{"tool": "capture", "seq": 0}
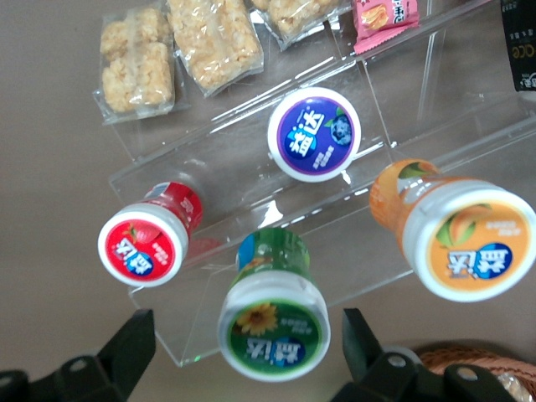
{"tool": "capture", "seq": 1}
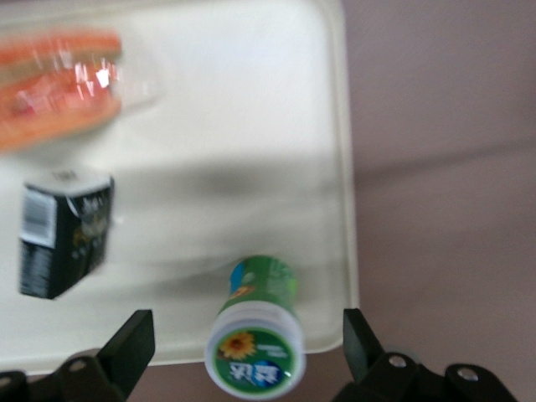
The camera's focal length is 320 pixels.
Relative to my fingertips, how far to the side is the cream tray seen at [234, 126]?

Left: 1.6 centimeters.

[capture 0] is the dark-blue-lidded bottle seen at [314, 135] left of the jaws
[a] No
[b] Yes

[a]

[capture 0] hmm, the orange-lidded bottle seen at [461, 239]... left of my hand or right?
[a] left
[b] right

[b]

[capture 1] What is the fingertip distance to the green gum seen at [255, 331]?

1.8 centimeters.

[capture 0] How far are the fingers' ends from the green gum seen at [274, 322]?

1.2 centimeters.

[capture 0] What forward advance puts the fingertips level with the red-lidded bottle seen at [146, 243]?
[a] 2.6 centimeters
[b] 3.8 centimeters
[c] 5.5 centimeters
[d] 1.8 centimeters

[c]

